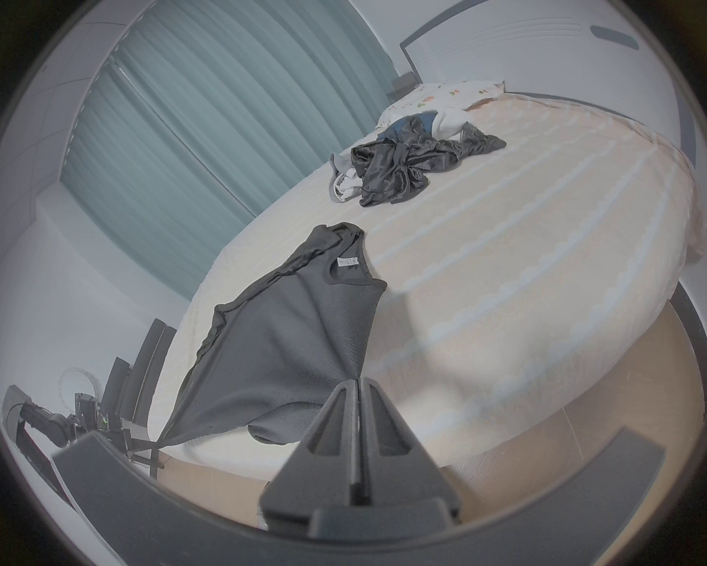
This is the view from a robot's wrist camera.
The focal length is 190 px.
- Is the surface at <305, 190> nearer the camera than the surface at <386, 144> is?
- no
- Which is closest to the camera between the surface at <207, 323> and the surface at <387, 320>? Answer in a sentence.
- The surface at <387, 320> is closer to the camera.
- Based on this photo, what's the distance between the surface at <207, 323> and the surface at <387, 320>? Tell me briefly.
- Around 67.7 centimetres, point to point.
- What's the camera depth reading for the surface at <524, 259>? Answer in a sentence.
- The camera is 16.6 centimetres from the surface at <524, 259>.
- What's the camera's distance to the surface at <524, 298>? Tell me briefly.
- 14.8 centimetres, roughly.
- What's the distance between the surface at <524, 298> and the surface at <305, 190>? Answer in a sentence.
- The distance is about 99.8 centimetres.
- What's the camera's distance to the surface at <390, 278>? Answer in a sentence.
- I'd estimate 25.9 centimetres.
